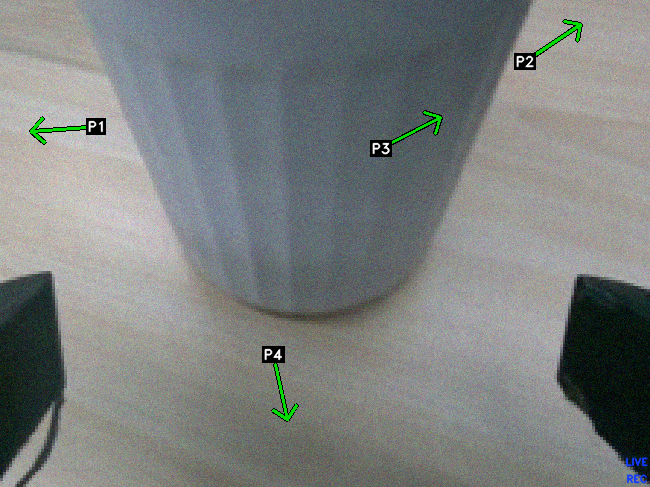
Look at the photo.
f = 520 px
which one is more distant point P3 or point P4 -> point P4
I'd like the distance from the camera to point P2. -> about 8.8 in
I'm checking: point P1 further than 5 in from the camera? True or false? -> true
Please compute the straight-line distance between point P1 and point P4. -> about 5.8 in
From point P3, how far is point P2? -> about 6.7 in
